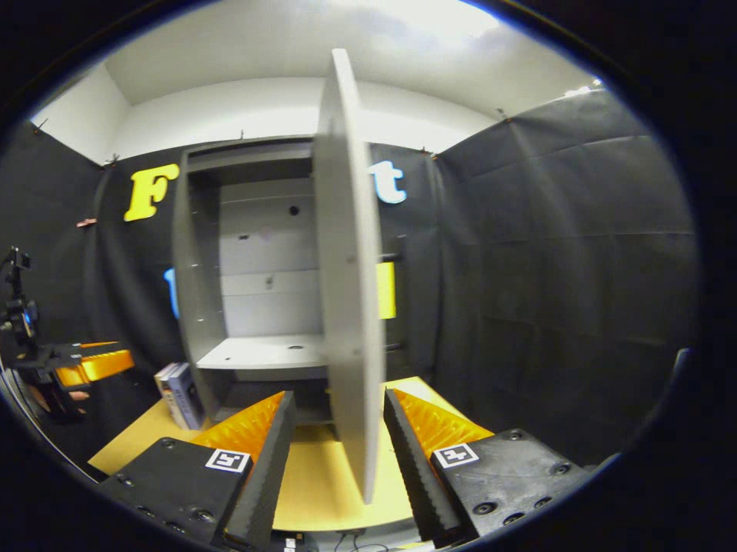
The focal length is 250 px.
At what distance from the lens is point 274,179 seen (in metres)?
0.771

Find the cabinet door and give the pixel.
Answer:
[348, 291]

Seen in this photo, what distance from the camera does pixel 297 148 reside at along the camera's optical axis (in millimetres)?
589

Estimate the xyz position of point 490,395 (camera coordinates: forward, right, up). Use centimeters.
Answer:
(93.2, 59.1, -61.4)

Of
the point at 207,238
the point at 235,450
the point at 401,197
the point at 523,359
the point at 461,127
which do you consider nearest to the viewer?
the point at 235,450

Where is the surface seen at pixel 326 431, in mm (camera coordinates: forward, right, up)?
(622, -111, -549)

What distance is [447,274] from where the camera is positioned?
1216 mm

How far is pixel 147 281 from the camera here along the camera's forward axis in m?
0.741

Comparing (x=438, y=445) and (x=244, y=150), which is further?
(x=244, y=150)

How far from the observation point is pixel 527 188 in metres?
0.800

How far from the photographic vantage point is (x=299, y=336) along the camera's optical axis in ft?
2.346

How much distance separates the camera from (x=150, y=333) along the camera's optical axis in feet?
2.380

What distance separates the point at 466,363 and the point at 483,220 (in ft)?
2.496

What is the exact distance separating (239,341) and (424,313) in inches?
33.58

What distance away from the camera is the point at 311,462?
18.47 inches

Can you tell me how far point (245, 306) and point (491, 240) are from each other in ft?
3.366

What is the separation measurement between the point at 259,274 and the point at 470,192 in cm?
103.3

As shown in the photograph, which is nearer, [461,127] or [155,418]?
[155,418]
